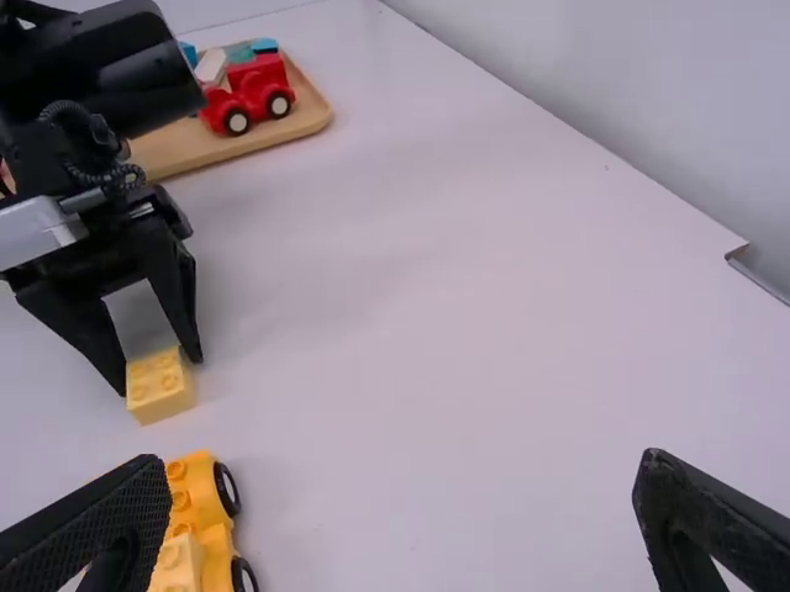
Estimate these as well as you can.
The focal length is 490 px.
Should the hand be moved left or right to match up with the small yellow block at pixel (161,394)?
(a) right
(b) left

b

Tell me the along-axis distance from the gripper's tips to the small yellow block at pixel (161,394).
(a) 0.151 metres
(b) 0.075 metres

a

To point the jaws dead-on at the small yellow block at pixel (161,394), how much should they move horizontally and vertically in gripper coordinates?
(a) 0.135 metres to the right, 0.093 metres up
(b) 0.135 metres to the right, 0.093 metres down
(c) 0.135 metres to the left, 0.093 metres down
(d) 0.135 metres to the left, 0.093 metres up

c

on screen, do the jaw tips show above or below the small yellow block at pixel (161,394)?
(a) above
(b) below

b

